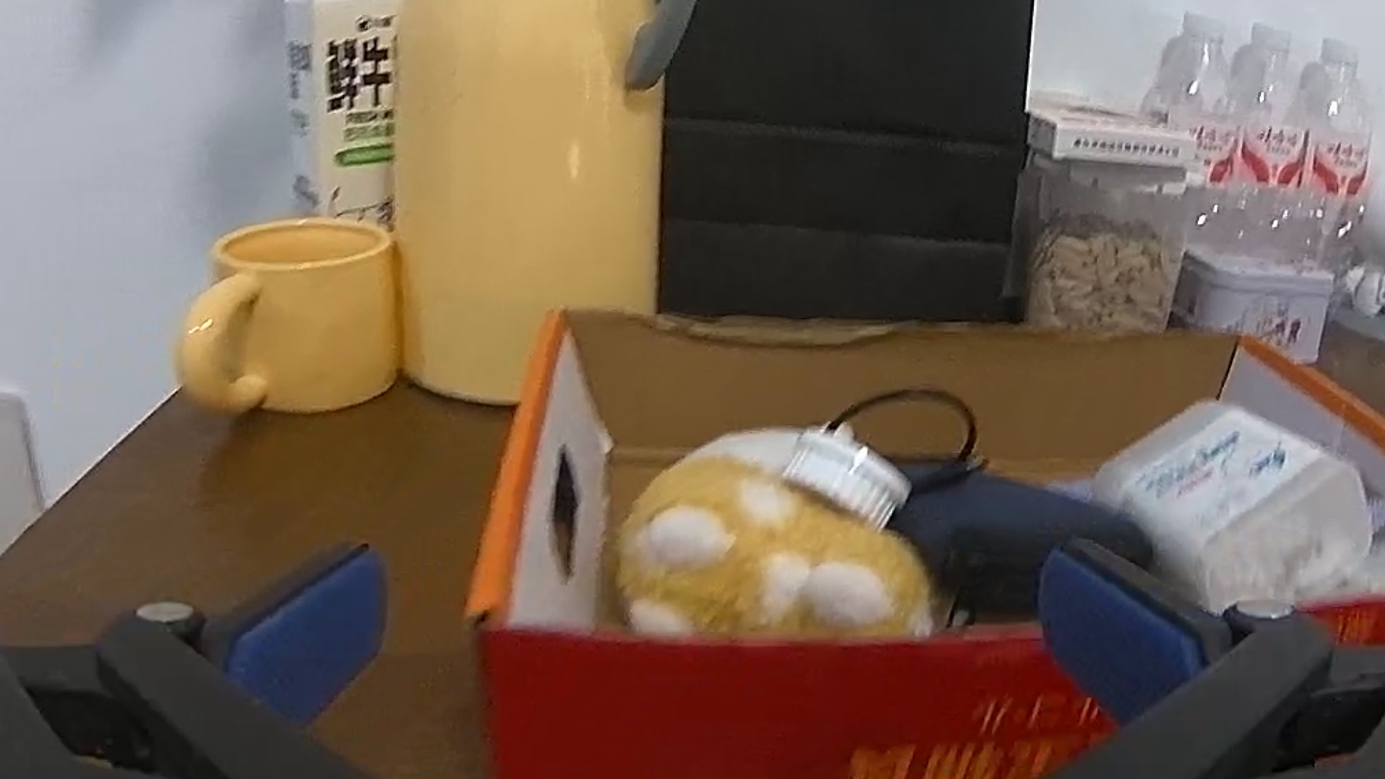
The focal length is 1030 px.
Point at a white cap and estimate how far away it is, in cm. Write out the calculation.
Position in the image: (832, 467)
Endpoints: (798, 445), (903, 499)
Apparent size = √((903 − 798)² + (499 − 445)²) = 118 px
Real size ≈ 3.7 cm
Depth = focal length × real size ÷ apparent size = 1030 × 3.7 ÷ 118 = 32.3 cm
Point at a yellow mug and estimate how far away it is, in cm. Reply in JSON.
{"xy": [296, 324], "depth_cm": 46.4}
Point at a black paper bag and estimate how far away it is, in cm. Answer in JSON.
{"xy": [847, 81], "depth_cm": 61.1}
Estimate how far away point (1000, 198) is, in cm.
62.2
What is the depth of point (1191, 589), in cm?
26.9
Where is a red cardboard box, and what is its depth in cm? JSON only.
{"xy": [610, 727], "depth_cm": 22.5}
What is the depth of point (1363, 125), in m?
0.679
